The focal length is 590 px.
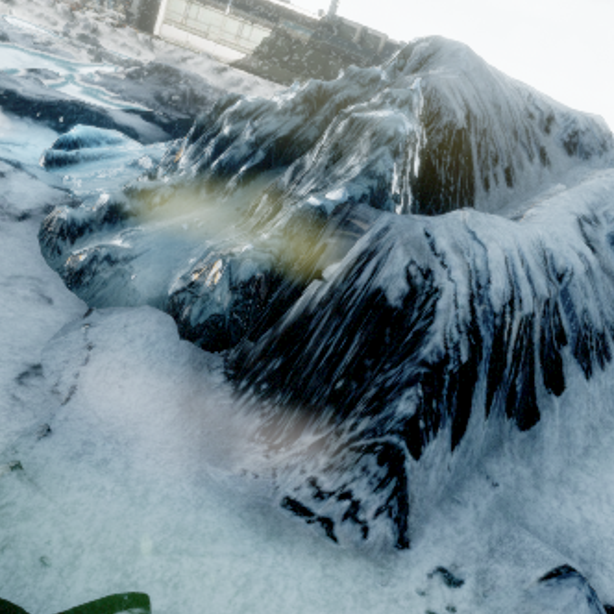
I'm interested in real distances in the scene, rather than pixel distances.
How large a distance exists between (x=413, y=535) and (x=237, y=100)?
8147 millimetres

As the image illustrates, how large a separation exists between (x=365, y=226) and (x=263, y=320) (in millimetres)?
1597

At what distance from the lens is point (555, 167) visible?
11.2 meters

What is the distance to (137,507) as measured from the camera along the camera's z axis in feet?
16.2

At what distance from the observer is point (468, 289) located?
5358 mm

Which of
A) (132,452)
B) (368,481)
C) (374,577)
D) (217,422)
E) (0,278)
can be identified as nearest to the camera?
(374,577)

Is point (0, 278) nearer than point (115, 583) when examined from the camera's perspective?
No

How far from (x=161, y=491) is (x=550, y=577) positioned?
3.09 meters

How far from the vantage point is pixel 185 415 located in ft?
21.2

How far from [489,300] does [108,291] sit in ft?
17.6

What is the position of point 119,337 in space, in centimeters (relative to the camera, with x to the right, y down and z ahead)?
(-242, 39, 729)

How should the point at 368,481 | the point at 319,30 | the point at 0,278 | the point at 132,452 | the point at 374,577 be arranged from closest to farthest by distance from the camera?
the point at 374,577, the point at 368,481, the point at 132,452, the point at 0,278, the point at 319,30

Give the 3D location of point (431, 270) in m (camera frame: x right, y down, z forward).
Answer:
(1.04, -0.32, 5.36)

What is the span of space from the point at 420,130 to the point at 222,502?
5815 mm

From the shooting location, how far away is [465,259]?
5.48 m

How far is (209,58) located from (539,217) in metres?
33.7

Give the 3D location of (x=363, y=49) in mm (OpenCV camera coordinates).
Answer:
(3425, -16896, 39678)

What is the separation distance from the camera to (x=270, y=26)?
38.6m

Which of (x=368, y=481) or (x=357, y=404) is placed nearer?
(x=368, y=481)

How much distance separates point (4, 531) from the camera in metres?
4.49

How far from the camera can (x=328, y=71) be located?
131ft

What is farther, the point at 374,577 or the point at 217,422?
the point at 217,422

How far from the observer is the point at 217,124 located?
403 inches
